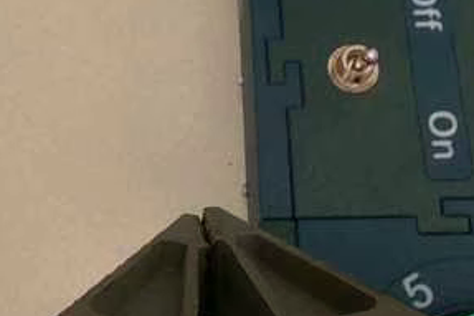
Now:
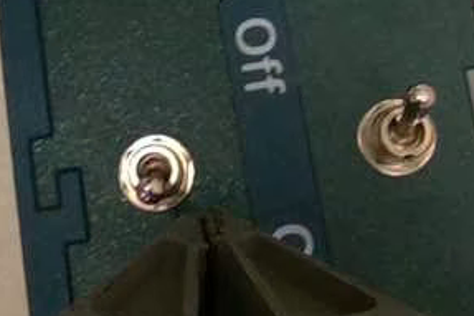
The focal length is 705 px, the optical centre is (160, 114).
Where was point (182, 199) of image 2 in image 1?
[370, 87]
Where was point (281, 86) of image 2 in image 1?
[439, 26]
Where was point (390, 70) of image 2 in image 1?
out of view
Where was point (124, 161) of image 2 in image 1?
[332, 59]
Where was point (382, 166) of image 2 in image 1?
out of view
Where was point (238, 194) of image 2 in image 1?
[408, 89]
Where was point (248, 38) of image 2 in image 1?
out of view
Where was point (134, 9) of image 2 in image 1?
out of view
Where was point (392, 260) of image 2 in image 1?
out of view
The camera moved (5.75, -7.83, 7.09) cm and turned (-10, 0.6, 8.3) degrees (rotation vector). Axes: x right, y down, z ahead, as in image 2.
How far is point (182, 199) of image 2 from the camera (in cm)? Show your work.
Match in image 1: (370, 87)
Lens distortion: small
With the camera's turn undone = (370, 87) rotated by (10, -0.6, -8.3) degrees = (352, -68)
Parallax in y = -68 − 199 = -267 px
Pixels from centre = -68 − 114 = -182 px
Depth = (focal length × move down − pixels from centre × move ahead) ÷ parallax = (705 × (-7.83) − (-182) × 7.09) ÷ (-267) = (-5520.15 − (-1290.38)) ÷ (-267) = -4229.77 ÷ (-267) = 15.8 cm
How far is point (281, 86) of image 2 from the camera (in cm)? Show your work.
Match in image 1: (439, 26)
Lens distortion: small
With the camera's turn undone = (439, 26) rotated by (10, -0.6, -8.3) degrees = (417, -143)
Parallax in y = -143 − 86 = -229 px
Pixels from centre = -143 − 114 = -257 px
Depth = (focal length × move down − pixels from centre × move ahead) ÷ parallax = (705 × (-7.83) − (-257) × 7.09) ÷ (-229) = (-5520.15 − (-1822.13)) ÷ (-229) = -3698.02 ÷ (-229) = 16.1 cm
